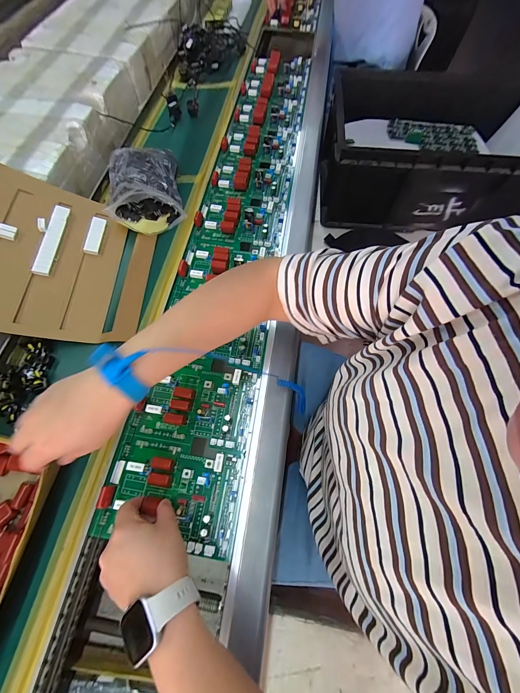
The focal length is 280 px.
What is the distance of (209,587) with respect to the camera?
39.3 cm

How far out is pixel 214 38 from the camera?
753 millimetres

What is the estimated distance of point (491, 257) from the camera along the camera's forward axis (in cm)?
19.6

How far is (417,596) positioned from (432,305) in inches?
8.18

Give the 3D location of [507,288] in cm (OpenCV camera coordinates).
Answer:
(16.7, -3.9, 18.8)

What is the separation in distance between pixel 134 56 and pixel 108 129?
0.695 feet

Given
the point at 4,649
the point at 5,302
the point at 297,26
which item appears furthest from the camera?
the point at 297,26

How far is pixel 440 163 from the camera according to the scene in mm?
643

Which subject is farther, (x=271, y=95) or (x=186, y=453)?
(x=271, y=95)

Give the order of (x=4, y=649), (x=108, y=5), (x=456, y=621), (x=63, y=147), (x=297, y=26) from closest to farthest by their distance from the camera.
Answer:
(x=456, y=621) < (x=4, y=649) < (x=63, y=147) < (x=108, y=5) < (x=297, y=26)

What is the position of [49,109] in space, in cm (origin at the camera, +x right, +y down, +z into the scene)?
(-43.2, -48.7, 57.1)

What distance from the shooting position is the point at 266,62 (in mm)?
769

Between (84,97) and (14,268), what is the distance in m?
0.44

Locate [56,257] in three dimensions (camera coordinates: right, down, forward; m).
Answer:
(-0.339, -0.148, 0.464)

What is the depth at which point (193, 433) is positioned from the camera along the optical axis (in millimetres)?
389

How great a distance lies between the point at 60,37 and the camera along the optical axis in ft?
2.29

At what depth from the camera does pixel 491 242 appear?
0.652 ft

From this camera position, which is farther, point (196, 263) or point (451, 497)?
point (196, 263)

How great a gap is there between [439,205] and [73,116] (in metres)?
0.89

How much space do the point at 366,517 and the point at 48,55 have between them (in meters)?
1.11

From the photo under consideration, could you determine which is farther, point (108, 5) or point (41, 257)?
point (108, 5)

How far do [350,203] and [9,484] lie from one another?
2.916 ft

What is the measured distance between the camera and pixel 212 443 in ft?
1.24
